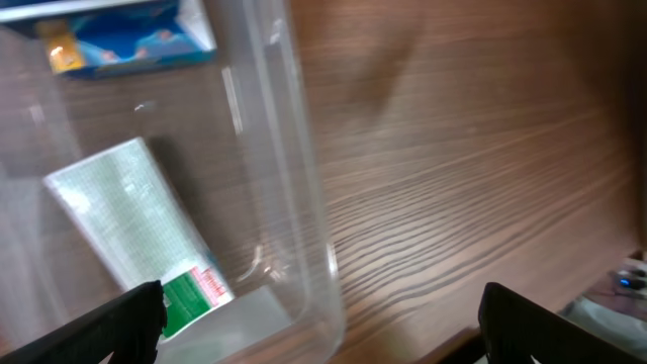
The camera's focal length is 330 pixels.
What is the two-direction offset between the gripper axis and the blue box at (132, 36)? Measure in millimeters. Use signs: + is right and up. (-102, 66)
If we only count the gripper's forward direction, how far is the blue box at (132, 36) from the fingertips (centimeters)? 12.0
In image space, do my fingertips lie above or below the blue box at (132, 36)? below
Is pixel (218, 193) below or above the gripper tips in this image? above
